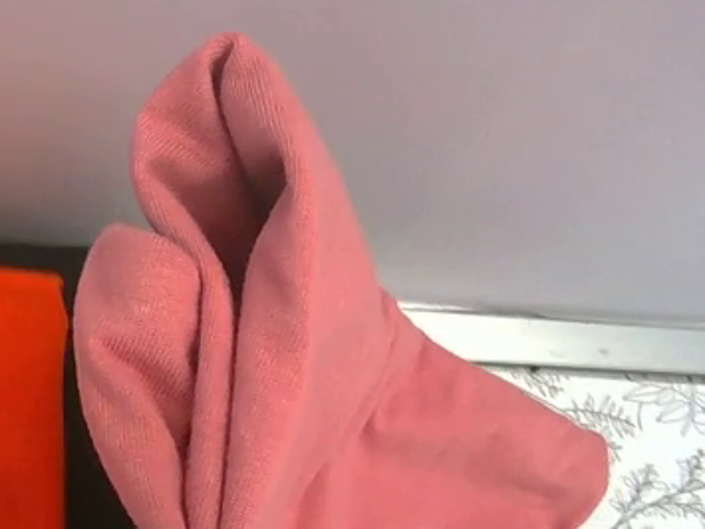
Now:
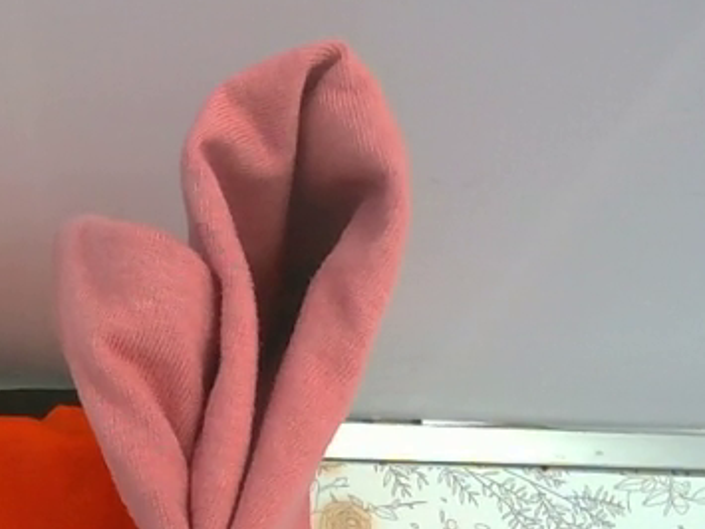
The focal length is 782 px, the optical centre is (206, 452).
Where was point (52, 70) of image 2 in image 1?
out of view
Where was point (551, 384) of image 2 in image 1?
[561, 258]
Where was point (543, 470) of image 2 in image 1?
[536, 373]
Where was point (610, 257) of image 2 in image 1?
out of view
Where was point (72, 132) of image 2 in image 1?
out of view
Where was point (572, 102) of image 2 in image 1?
out of view
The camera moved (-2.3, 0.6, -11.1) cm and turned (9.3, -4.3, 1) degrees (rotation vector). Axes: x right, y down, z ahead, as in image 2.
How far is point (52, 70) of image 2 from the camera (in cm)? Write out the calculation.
Match in image 1: out of view, so can't triangulate
Depth by eye ≈ 21.6 cm
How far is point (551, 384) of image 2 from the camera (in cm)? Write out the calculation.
Match in image 1: (561, 258)
Lens distortion: small
With the camera's turn undone = (561, 258) rotated by (-9.3, 4.3, -1) degrees = (621, 377)
Disparity in x = 621 − 551 = 70 px
Pixels from centre = 621 − 206 = 415 px
Depth = (focal length × move right − pixels from centre × move ahead) ÷ disparity = (782 × (-2.3) − 415 × (-11.1)) ÷ 70 = (-1798.6 − (-4606.5)) ÷ 70 = 2807.9 ÷ 70 = 40.1 cm
